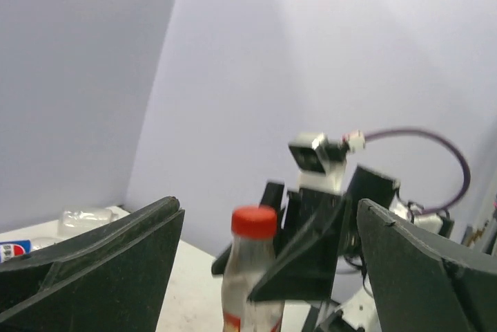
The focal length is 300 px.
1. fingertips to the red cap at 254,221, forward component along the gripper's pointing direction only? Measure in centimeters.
Approx. 4.0 centimeters.
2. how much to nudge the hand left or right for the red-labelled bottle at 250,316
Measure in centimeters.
1.8 centimeters to the left or so.
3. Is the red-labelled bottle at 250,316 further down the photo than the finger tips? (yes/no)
Yes.
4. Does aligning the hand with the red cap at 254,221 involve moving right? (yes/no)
No
